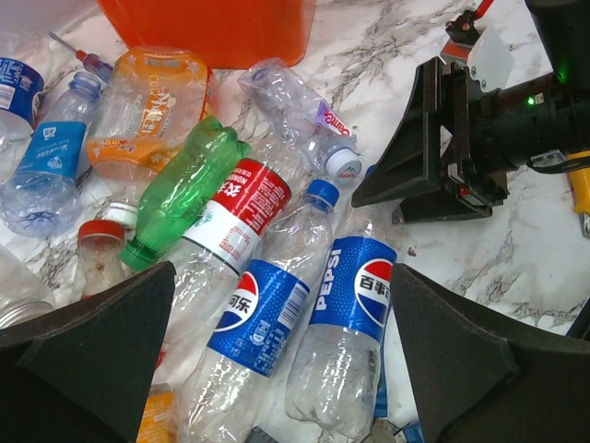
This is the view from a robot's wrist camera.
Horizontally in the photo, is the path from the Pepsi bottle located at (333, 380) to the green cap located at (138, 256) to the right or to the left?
left
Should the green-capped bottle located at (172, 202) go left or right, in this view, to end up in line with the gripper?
right
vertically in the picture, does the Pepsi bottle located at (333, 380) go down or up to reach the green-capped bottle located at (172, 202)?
up
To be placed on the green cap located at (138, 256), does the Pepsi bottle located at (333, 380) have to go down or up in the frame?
up
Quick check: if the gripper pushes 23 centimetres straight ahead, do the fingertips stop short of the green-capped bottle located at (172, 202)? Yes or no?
No
